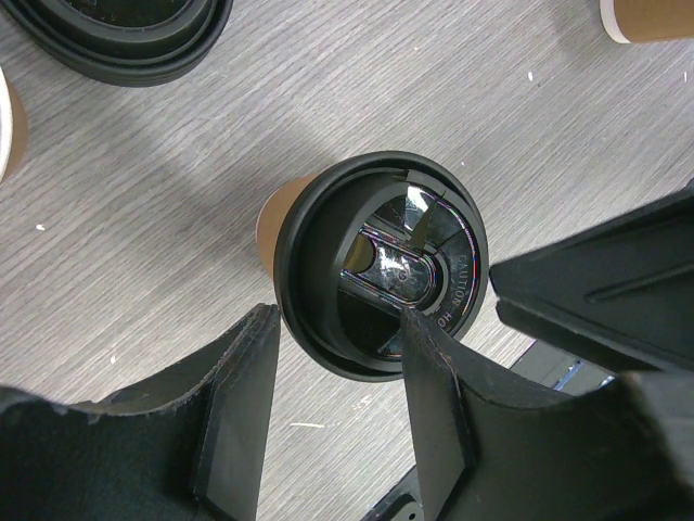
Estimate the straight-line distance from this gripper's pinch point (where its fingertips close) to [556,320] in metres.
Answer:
0.079

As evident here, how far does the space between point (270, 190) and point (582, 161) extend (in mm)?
253

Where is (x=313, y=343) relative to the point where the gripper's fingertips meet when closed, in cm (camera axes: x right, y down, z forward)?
(-0.9, 1.0, 0.1)

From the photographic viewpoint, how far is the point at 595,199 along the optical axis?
0.352 metres

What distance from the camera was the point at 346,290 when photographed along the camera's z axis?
0.469ft

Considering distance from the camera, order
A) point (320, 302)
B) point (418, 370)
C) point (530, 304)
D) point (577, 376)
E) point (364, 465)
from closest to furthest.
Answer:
point (418, 370), point (320, 302), point (530, 304), point (364, 465), point (577, 376)

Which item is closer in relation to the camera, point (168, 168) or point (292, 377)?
point (168, 168)

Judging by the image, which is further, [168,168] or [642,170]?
[642,170]

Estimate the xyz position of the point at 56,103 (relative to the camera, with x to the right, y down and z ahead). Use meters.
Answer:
(-0.126, -0.069, 0.183)

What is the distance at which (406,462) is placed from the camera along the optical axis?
1.063ft

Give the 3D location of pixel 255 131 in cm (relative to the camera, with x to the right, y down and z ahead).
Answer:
(-4.8, -6.8, 22.2)

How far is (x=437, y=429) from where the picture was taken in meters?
0.092

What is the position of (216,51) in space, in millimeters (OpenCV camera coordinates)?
(-64, -103, 205)

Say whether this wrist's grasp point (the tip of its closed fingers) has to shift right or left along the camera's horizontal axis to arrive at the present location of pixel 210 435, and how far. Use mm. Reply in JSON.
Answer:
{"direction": "left", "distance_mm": 21}

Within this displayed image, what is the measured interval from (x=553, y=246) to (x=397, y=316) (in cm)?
6.7

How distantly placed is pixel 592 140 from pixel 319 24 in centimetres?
23.8

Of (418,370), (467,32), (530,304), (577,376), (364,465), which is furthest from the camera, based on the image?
(577,376)

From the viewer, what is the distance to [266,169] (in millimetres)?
228

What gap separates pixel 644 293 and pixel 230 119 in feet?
0.638

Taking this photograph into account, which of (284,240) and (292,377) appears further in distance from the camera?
(292,377)

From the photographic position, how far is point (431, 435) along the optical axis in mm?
99

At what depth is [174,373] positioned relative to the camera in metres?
0.087

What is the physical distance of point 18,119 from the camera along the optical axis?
165 millimetres

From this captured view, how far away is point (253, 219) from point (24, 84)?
0.371ft

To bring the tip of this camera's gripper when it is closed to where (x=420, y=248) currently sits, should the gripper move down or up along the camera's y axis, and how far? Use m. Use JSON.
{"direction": "up", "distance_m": 0.023}

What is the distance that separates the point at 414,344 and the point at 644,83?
14.29 inches

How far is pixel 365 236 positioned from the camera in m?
0.145
